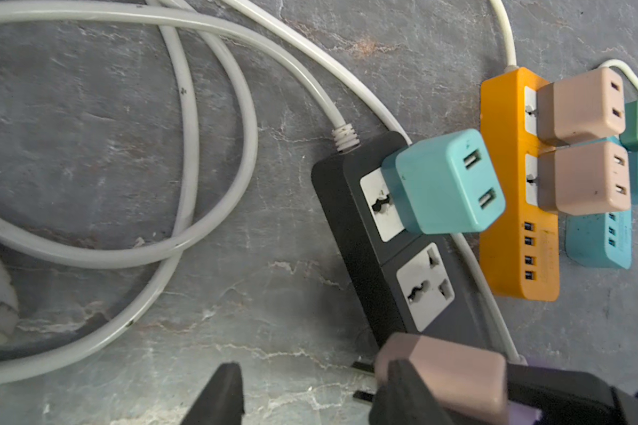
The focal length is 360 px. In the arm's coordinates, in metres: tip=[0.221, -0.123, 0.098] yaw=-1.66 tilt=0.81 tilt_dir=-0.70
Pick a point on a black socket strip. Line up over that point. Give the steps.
Black socket strip: pixel (349, 207)
Spot straight below the gripper: (208, 325)
Offset right in the image ≈ 0.064 m
Offset up in the image ≈ 0.052 m
Image right, in the arm's axes = (cos(yaw), sin(yaw)) = (cos(-1.66), sin(-1.66)) = (-0.089, -0.996)
Image up, in the arm's axes = (-sin(yaw), cos(yaw)) = (0.996, -0.089)
Move = offset right × image right + offset up × image up = 0.064 × (-0.089, -0.996) + 0.052 × (0.996, -0.089) = (0.046, -0.068) m
New position = tip + move = (0.221, -0.123) + (0.046, -0.068) = (0.267, -0.191) m
Length of the move = √(0.046² + (-0.068)²) = 0.082 m
Lined up already (within 0.02 m)? 0.082 ≥ 0.02, so no
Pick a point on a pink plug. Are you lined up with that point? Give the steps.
Pink plug: pixel (444, 377)
Spot straight below the gripper: (208, 325)
Offset right in the image ≈ 0.069 m
Offset up in the image ≈ -0.013 m
Image right, in the arm's axes = (cos(yaw), sin(yaw)) = (cos(-1.66), sin(-1.66)) = (-0.089, -0.996)
Image up, in the arm's axes = (-sin(yaw), cos(yaw)) = (0.996, -0.089)
Move = offset right × image right + offset up × image up = 0.069 × (-0.089, -0.996) + (-0.013) × (0.996, -0.089) = (-0.019, -0.068) m
New position = tip + move = (0.221, -0.123) + (-0.019, -0.068) = (0.202, -0.191) m
Length of the move = √((-0.019)² + (-0.068)²) = 0.071 m
Lined up (within 0.02 m)? 0.071 ≥ 0.02, so no
